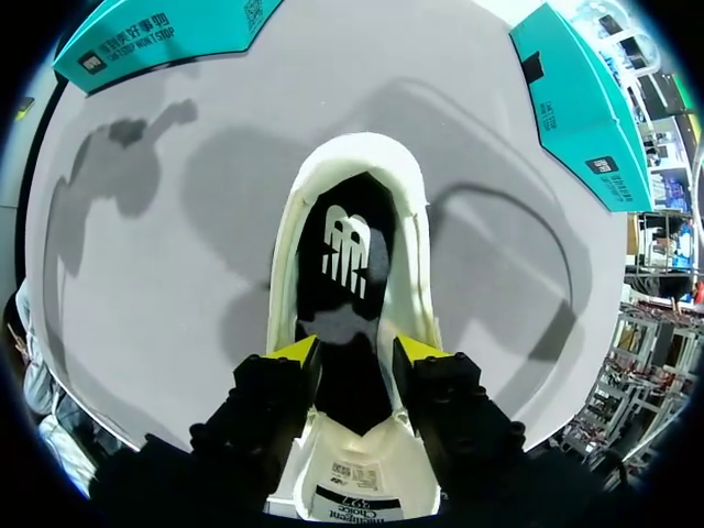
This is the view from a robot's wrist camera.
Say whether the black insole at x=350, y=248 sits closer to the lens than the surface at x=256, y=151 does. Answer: yes
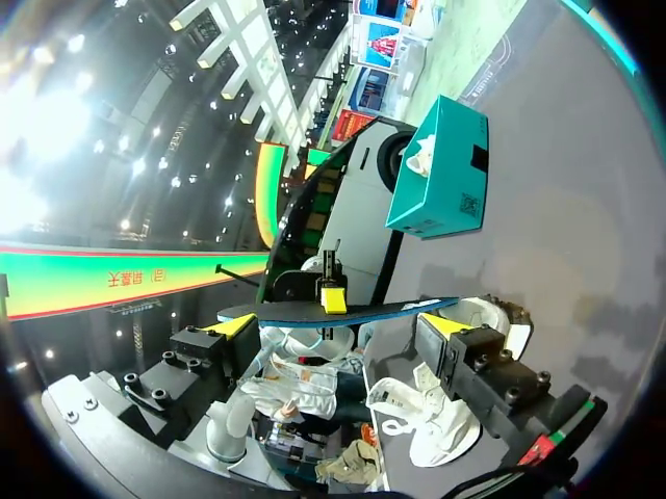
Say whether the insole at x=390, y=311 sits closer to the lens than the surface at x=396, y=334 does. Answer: yes
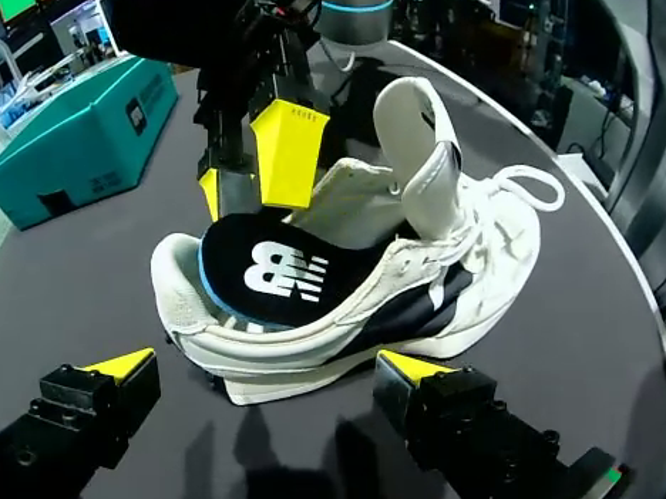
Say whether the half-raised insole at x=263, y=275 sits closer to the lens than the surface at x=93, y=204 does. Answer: yes
